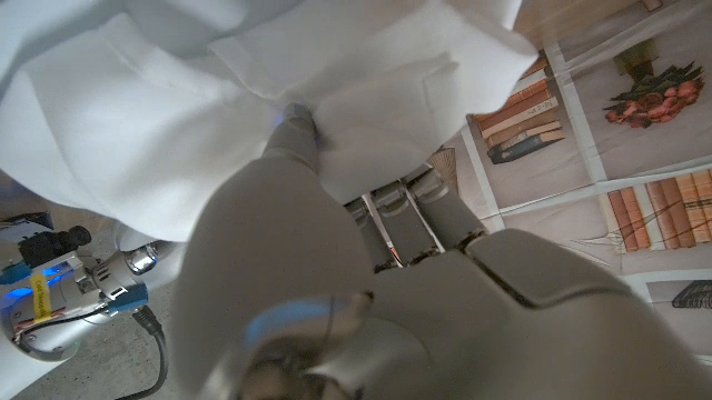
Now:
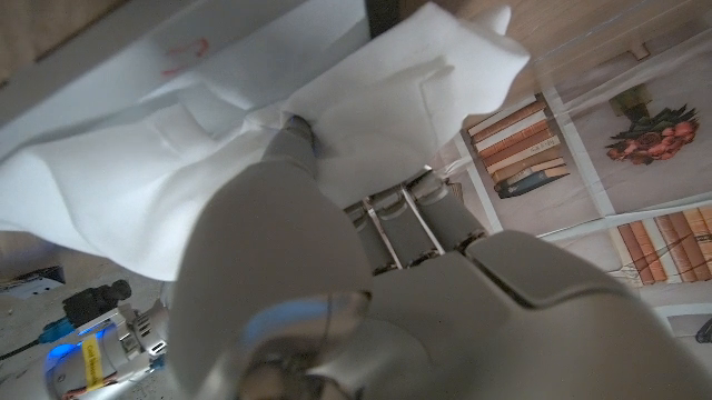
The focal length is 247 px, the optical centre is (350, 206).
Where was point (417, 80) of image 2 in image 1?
moved
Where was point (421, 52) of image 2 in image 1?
moved
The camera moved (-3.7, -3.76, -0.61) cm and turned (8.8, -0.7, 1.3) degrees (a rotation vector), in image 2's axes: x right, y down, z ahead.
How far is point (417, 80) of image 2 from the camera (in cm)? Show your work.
In image 1: it moved, so can't triangulate
Depth ≈ 11.0 cm
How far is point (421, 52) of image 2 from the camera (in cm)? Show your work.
In image 1: it moved, so can't triangulate
Depth ≈ 10.4 cm
